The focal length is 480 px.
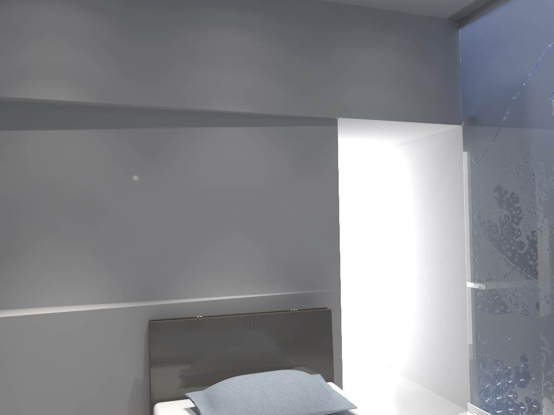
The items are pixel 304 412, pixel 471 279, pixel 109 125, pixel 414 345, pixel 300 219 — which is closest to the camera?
pixel 304 412

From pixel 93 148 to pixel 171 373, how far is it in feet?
4.23

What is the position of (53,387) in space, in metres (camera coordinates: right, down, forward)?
(-1.11, 0.90, 2.39)

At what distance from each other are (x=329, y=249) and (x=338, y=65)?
1.18m

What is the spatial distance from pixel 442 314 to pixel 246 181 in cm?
186

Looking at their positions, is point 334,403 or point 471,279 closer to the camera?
point 334,403

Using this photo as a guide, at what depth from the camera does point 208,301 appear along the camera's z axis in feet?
8.91

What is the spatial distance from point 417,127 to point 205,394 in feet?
7.55

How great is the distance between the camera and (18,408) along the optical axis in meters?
2.32

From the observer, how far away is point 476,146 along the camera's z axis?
3214mm

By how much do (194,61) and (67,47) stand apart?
0.68 meters

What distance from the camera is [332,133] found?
3088 mm

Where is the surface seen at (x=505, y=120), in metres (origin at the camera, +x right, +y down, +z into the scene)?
(1.41, -0.54, 2.97)

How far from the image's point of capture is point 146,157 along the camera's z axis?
274 centimetres

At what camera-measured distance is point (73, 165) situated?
2.63 m

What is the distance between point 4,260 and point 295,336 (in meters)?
1.61

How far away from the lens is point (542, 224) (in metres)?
2.71

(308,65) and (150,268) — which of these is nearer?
(150,268)

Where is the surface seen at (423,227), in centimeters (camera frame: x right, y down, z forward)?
(117, 16, 384)

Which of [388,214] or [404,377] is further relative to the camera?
[388,214]

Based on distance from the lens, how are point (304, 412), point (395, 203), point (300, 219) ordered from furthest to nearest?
point (395, 203) > point (300, 219) > point (304, 412)

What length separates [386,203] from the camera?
173 inches

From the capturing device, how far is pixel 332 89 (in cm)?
306
